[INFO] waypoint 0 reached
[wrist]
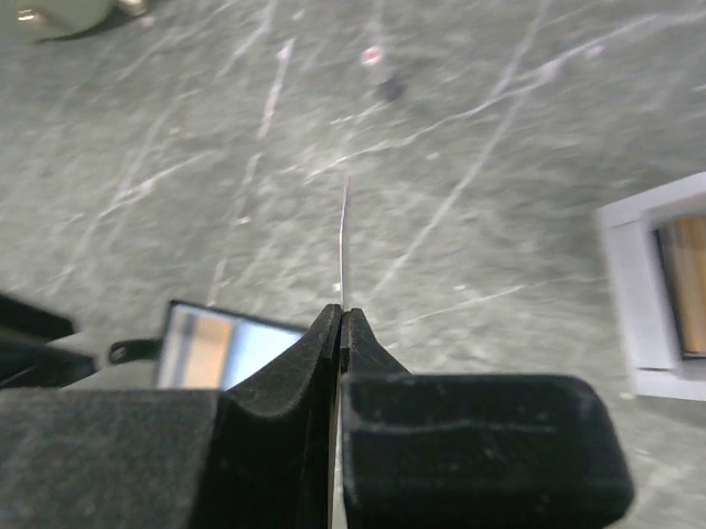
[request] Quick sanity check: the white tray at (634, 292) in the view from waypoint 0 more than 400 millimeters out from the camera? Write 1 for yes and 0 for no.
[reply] 0
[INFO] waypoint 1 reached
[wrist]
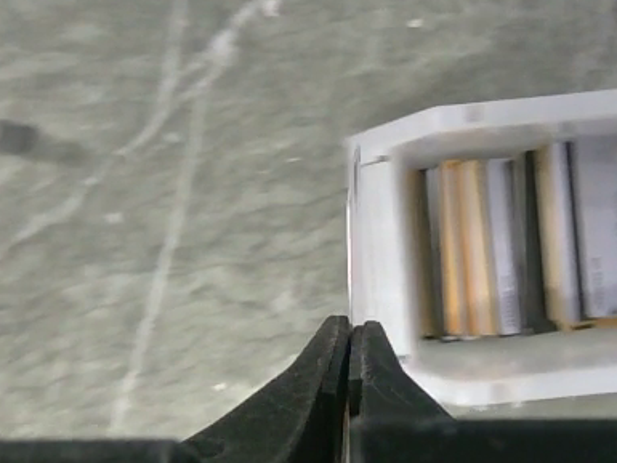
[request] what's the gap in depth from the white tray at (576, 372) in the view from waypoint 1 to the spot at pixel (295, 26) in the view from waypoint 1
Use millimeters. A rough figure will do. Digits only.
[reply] 97
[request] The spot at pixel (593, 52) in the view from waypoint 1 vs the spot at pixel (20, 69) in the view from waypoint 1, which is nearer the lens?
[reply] spot at pixel (593, 52) in the view from waypoint 1
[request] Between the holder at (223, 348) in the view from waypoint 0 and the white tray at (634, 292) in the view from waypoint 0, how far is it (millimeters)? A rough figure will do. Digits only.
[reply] 316
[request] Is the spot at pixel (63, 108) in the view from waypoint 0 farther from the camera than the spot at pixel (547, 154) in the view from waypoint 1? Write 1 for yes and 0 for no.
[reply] 1
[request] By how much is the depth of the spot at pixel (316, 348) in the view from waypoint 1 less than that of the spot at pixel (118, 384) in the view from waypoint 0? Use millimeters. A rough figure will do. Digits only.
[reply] 299
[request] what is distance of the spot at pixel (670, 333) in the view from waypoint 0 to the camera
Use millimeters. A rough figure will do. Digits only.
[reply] 254
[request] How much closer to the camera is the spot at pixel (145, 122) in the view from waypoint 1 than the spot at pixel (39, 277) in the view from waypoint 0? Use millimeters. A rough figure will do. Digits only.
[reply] 114
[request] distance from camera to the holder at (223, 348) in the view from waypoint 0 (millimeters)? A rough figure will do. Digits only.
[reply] 378
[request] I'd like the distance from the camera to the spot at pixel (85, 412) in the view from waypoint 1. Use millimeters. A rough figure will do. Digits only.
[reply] 360
